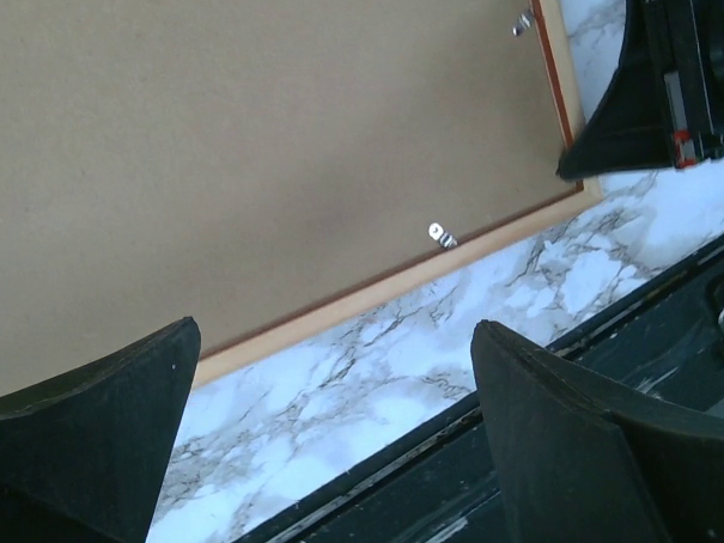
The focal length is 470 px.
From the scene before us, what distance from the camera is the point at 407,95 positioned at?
29.7 centimetres

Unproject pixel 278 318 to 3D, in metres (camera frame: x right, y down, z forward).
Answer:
(-0.053, 0.030, 0.296)

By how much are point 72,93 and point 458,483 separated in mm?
361

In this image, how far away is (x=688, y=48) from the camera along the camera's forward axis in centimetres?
22.1

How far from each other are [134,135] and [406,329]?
0.20 metres

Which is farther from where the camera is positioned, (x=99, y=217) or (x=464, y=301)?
(x=464, y=301)

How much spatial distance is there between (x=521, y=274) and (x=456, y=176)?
8.9cm

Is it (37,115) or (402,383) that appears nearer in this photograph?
(37,115)

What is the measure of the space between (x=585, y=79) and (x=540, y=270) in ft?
0.46

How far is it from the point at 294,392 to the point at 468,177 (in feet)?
0.61

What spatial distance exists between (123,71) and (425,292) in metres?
0.22

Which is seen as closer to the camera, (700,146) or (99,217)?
(700,146)

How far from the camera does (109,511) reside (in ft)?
0.31

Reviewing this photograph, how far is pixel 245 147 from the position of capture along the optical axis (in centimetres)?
27.4

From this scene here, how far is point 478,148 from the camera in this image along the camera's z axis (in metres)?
0.32

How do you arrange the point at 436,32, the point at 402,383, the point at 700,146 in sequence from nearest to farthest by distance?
the point at 700,146 → the point at 436,32 → the point at 402,383

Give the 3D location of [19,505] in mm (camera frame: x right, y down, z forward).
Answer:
(-51, 35, 69)

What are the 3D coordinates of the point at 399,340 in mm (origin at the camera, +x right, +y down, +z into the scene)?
(25, 47, 322)

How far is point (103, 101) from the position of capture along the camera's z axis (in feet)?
0.82

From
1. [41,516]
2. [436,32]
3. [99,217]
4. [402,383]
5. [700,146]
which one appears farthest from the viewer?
[402,383]

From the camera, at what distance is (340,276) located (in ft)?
0.99

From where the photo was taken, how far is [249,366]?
0.30 meters

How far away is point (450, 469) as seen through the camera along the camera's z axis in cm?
35.3
